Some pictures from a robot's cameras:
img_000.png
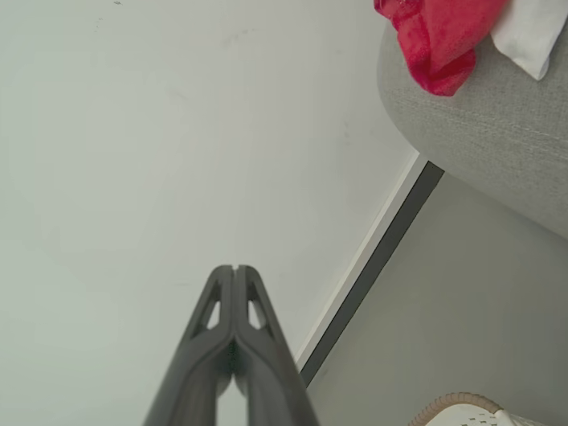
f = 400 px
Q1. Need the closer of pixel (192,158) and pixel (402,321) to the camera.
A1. Pixel (192,158)

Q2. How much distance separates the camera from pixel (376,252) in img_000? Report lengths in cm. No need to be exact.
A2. 77cm

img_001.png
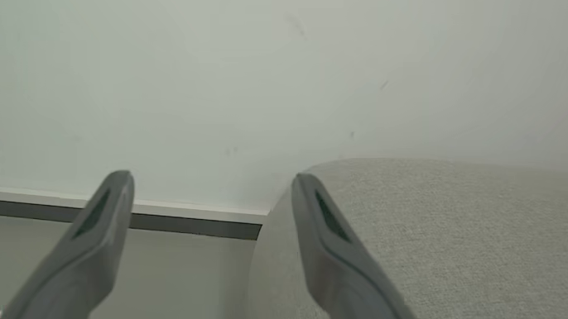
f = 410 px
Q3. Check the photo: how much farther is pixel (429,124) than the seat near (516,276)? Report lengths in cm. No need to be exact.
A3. 42cm

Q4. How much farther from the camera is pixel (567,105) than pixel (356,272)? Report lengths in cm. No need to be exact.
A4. 67cm

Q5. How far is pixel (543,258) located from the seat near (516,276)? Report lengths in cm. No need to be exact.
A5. 4cm

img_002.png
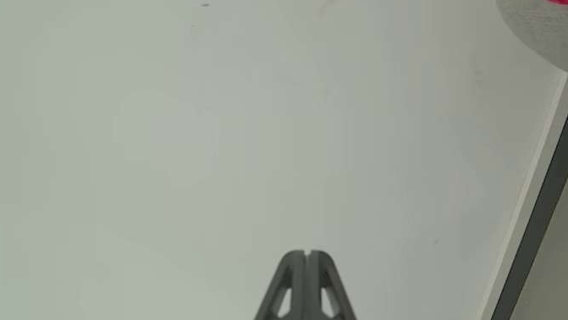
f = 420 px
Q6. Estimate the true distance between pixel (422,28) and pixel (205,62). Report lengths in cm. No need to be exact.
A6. 30cm

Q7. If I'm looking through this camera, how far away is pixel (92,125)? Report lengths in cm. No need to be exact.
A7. 64cm

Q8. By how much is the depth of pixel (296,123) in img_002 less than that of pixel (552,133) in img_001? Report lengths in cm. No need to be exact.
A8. 13cm

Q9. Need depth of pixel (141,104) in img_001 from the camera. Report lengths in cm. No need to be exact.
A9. 66cm

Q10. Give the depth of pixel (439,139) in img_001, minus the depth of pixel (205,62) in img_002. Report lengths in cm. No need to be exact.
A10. 14cm

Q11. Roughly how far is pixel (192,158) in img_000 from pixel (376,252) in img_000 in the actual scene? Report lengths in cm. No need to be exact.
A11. 39cm

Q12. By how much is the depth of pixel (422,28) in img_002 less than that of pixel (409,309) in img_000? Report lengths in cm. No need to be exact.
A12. 12cm

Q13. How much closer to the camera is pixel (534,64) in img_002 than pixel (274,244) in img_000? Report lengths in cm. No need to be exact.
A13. 11cm

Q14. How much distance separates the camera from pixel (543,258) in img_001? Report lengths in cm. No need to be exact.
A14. 33cm

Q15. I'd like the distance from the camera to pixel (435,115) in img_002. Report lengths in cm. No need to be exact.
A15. 63cm

